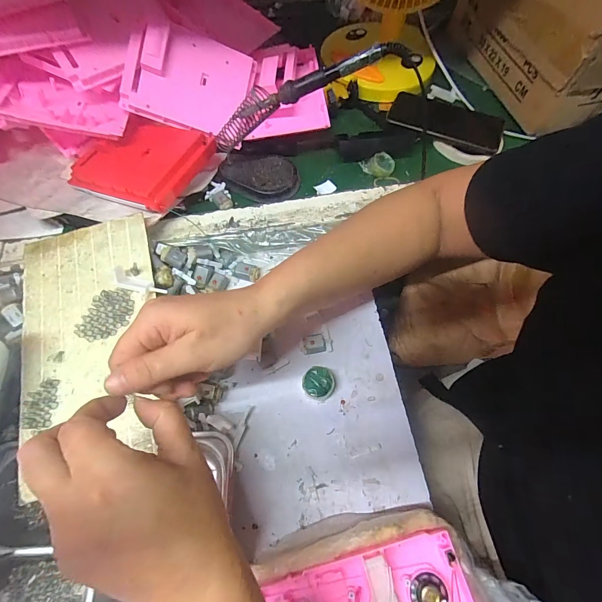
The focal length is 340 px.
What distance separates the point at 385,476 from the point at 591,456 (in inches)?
8.59

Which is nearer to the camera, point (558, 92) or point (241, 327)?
point (241, 327)

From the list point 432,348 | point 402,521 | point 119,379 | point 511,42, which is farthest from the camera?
point 432,348

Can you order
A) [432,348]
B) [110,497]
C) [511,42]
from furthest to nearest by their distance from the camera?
[432,348], [511,42], [110,497]

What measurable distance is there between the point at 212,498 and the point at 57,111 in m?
0.512

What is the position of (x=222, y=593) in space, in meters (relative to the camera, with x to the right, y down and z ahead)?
(-0.040, 0.150, 0.173)

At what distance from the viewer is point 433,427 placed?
1.379ft

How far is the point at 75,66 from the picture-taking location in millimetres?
420

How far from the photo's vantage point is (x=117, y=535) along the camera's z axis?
0.540ft

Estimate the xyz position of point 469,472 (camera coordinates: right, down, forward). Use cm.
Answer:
(19.2, 19.5, 38.6)

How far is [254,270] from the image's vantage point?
1.338 feet

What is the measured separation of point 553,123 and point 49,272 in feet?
2.303

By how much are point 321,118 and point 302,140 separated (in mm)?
41

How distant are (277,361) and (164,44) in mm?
413

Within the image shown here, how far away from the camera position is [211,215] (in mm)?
440

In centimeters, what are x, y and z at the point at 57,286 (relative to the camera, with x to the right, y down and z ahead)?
(-26.1, -1.5, 36.3)

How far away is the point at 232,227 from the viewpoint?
433mm

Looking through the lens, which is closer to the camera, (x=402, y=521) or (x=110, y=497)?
(x=110, y=497)

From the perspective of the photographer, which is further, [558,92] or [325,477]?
[558,92]

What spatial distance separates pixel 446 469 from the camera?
39.3cm

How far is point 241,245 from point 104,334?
7.26 inches

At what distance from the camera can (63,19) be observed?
0.415 metres

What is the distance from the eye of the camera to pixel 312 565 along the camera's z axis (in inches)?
10.51
